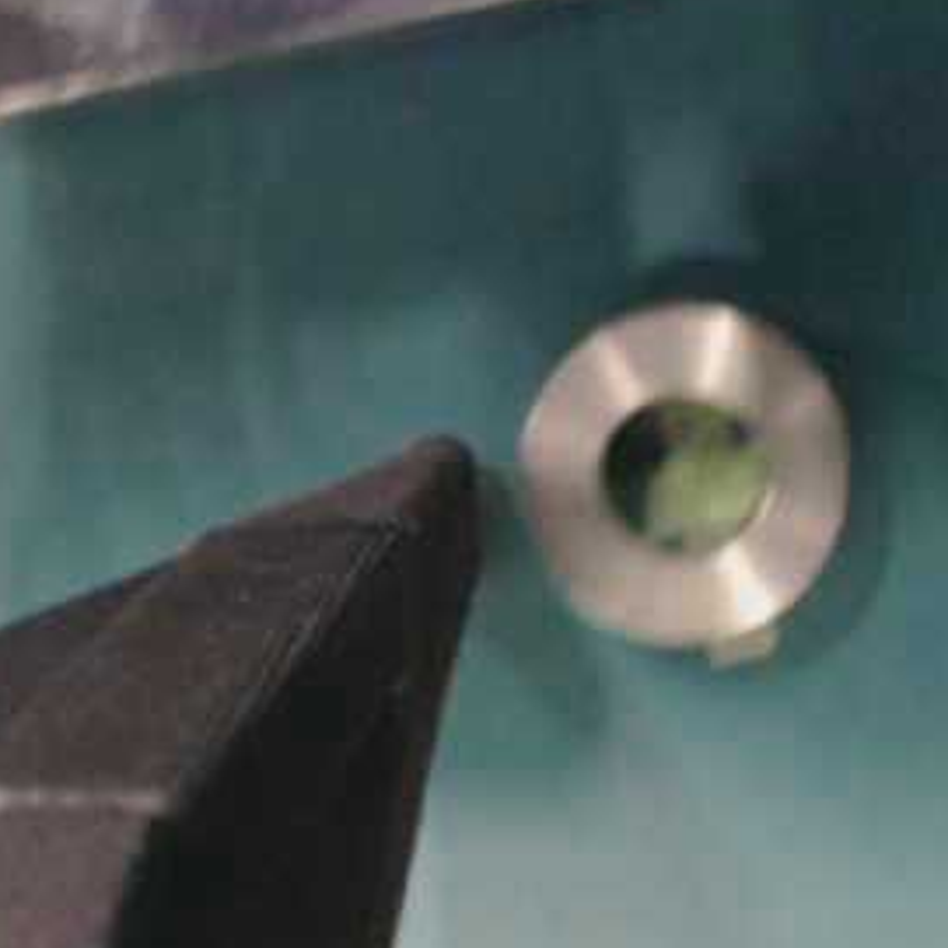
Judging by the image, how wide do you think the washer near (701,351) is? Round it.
2 centimetres
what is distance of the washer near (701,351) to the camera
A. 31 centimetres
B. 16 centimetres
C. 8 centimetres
B
